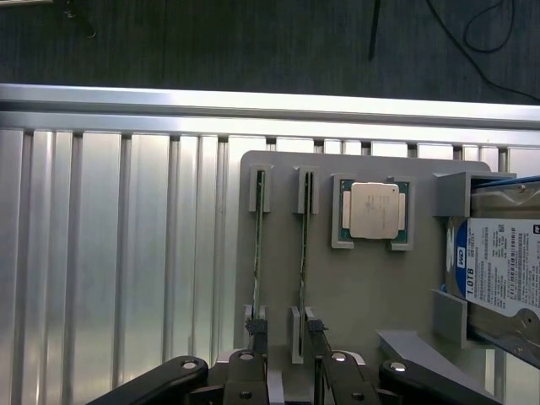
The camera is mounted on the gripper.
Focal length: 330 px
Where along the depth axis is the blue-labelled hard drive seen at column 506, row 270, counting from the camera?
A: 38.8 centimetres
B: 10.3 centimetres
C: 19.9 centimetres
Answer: C: 19.9 centimetres
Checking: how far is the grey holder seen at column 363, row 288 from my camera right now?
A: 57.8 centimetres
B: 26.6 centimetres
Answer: B: 26.6 centimetres
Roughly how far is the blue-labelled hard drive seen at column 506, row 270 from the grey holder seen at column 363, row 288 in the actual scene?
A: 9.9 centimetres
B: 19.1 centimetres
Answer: A: 9.9 centimetres
